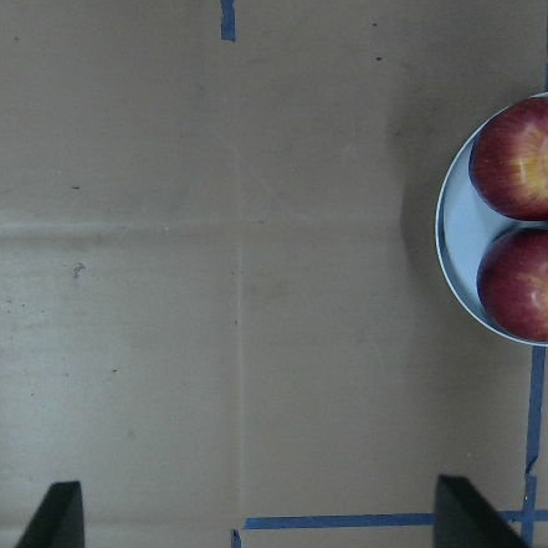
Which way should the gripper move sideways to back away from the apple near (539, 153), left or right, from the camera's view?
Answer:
left
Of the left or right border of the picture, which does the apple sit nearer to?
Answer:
right
